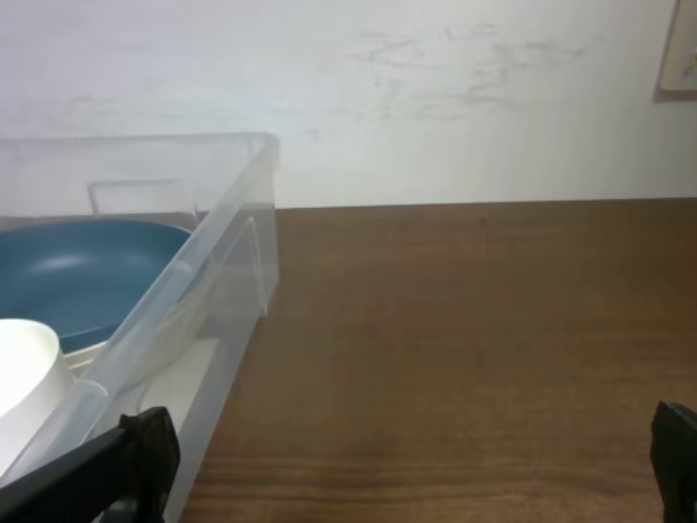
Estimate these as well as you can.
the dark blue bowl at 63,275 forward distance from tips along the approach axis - 289 mm.
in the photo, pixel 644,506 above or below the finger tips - Below.
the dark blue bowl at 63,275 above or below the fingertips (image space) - Above.
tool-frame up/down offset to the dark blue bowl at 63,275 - Down: 109 mm.
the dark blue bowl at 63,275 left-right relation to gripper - Left.
